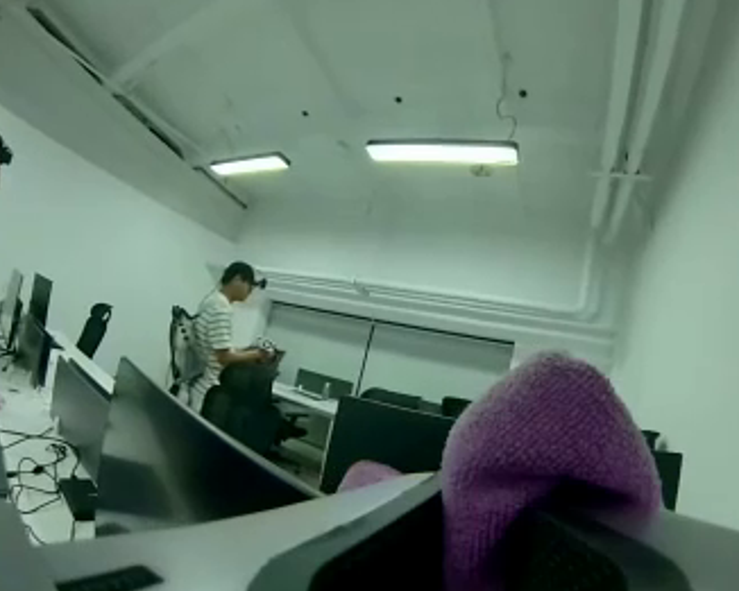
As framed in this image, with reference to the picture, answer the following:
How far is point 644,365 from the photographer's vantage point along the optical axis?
1866mm

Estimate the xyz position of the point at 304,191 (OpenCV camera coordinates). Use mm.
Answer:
(-965, -1495, 5043)

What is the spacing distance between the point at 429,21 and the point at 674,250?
2.271 meters

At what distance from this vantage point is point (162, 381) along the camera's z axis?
4.805 m

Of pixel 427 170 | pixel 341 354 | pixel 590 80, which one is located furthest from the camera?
pixel 341 354

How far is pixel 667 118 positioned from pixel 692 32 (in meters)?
0.733

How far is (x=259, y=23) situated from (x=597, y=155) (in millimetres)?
3023

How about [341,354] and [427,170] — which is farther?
[341,354]

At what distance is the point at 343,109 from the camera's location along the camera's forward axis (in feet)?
10.609

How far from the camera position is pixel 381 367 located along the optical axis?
4198 mm

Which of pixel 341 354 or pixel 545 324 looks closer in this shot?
pixel 545 324

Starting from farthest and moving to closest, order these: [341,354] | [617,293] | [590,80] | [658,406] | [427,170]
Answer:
[341,354] → [427,170] → [617,293] → [590,80] → [658,406]

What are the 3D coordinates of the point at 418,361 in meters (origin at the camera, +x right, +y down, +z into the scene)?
(0.553, 0.774, 3.973)

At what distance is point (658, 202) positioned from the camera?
2027mm

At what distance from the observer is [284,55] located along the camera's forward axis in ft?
9.133

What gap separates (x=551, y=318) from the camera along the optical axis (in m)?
2.865

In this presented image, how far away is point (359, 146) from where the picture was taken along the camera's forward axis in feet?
12.011

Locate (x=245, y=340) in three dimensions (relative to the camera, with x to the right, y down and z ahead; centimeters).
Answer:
(-189.6, 66.9, 534.8)

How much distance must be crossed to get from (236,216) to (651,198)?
5952 mm

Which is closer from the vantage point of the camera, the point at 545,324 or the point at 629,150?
the point at 629,150

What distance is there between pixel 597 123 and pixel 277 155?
288.2cm

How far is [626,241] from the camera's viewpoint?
2813 millimetres

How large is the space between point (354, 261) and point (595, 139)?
3086 mm
